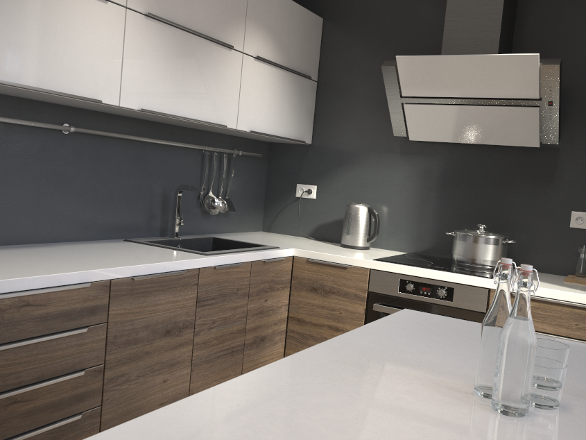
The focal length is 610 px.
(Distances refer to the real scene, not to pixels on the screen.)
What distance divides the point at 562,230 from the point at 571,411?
2.28 m

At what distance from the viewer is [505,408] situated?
3.53 ft

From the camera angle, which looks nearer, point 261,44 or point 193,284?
point 193,284

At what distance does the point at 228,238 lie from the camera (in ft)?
11.6

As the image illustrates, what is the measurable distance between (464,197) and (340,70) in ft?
3.66

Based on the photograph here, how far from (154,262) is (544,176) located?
2090mm

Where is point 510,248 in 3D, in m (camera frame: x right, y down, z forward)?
(1.18, 0.16, 3.34)

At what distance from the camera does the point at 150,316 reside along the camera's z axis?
241cm

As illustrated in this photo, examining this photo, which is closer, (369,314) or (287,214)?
(369,314)

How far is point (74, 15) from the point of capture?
2284mm

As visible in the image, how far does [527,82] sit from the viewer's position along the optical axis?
9.81ft

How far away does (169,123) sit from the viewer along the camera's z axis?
10.4 feet

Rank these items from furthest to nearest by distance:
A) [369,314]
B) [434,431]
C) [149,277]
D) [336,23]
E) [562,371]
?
1. [336,23]
2. [369,314]
3. [149,277]
4. [562,371]
5. [434,431]

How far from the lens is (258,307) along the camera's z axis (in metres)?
3.09

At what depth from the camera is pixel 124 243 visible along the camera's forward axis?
9.55 ft

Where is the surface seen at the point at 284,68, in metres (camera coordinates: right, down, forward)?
(-0.05, -0.87, 3.55)

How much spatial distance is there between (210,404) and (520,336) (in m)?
0.54

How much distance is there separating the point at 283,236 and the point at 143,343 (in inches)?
66.5

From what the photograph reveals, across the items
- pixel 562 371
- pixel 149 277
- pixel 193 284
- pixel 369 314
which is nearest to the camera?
pixel 562 371

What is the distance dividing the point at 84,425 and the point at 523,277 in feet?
5.60

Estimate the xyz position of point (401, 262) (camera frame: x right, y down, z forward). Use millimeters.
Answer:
(549, 215, 3092)

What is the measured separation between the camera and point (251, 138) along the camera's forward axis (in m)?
3.87

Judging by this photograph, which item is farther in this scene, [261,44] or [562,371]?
[261,44]
